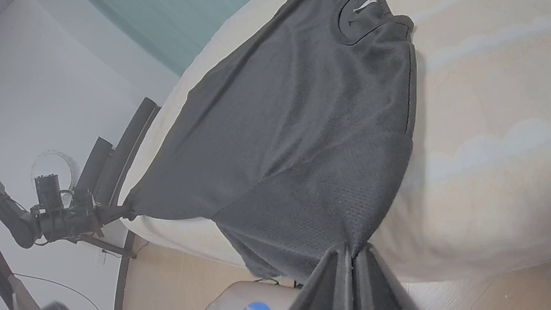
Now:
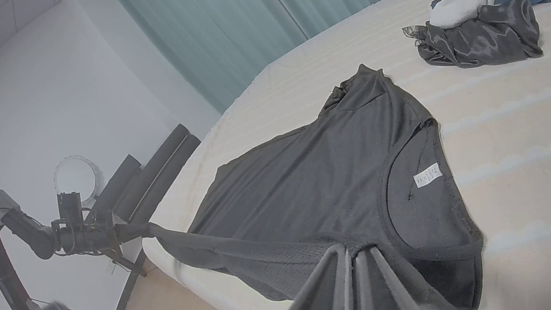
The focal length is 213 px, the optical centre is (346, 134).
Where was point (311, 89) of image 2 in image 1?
[263, 17]
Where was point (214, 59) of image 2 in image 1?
[172, 24]
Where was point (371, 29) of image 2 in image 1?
out of view
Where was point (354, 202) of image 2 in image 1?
[291, 74]
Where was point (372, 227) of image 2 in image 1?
[306, 86]
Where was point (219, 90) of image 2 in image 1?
[179, 55]
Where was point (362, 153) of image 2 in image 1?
[302, 37]
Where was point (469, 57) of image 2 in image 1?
out of view
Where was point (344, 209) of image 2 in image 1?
[282, 83]
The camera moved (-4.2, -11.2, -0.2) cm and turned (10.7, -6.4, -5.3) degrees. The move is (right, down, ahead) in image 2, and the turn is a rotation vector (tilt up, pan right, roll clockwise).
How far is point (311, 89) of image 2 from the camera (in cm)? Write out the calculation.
Same point in image 1: (263, 17)
Lens distortion: too large to triangulate
Depth: about 62.9 cm
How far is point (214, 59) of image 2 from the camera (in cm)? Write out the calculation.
Same point in image 1: (172, 24)
Lens distortion: too large to triangulate
Depth: about 197.8 cm
